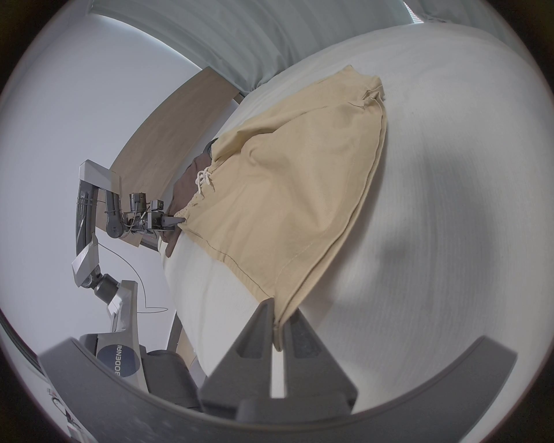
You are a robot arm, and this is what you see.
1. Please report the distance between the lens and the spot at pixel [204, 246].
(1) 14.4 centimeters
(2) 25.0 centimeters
(2)
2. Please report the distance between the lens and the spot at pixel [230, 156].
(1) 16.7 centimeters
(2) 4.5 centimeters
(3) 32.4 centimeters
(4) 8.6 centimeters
(3)
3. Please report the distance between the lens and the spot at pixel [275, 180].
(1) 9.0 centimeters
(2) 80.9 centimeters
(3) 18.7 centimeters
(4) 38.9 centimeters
(3)
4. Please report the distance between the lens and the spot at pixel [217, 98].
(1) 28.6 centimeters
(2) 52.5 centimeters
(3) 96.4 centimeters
(3)
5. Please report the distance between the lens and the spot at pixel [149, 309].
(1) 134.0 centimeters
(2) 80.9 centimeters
(2)
